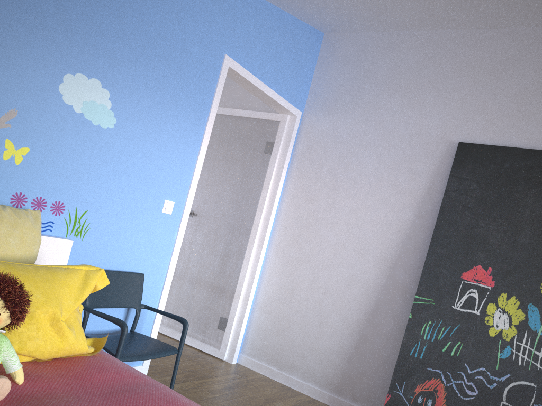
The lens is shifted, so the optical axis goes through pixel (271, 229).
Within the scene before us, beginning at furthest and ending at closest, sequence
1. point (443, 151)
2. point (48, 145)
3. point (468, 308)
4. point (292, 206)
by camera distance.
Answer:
point (292, 206) → point (443, 151) → point (468, 308) → point (48, 145)

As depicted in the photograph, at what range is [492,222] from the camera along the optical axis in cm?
292

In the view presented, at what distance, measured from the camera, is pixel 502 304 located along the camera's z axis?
2.78 m

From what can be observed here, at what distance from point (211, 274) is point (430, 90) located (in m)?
2.23

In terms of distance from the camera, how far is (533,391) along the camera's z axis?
8.53 ft

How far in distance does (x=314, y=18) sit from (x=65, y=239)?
2429mm

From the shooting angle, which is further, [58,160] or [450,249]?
[450,249]

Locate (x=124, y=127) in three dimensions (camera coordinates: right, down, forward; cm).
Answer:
(-78, -54, 249)

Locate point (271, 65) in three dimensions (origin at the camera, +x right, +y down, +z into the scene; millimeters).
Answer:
(2, -1188, 3412)

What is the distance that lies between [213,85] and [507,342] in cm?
236

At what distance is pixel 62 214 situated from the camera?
2305mm

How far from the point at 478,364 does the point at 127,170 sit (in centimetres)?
231

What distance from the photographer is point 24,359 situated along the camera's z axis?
1.51m

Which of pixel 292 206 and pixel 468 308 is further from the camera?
pixel 292 206

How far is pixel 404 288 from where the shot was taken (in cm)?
323

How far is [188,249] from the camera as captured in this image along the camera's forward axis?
13.5ft

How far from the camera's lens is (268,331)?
375 cm

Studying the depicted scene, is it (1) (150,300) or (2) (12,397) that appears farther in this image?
(1) (150,300)

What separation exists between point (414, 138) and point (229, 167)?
5.08ft

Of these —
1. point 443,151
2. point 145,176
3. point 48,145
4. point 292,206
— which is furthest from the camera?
point 292,206

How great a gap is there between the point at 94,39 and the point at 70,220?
89 cm

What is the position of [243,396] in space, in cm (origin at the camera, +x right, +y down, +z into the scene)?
(-18, 111, 310)

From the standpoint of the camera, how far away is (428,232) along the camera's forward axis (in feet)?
10.5
